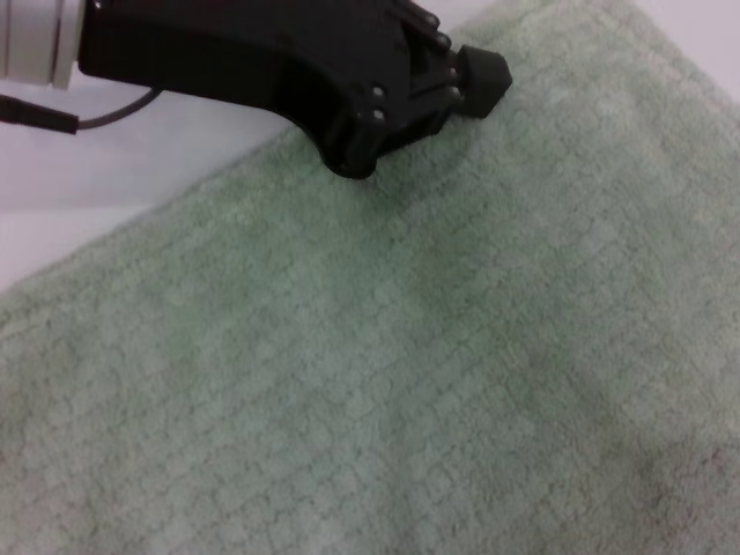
* **pixel (688,416) z distance from camera:** 0.22 meters
* **lens-to-pixel (230,417) distance:** 0.22 meters
* **pixel (562,498) range from camera:** 0.21 meters
* **camera range to the ribbed towel at (438,369):** 0.22 meters
* **pixel (497,192)/pixel (348,123) closer to camera:** Pixel (348,123)
* **pixel (470,158) z distance from camera:** 0.26 meters
* **the ribbed towel at (438,369) to pixel (230,417) dist:** 0.07 meters
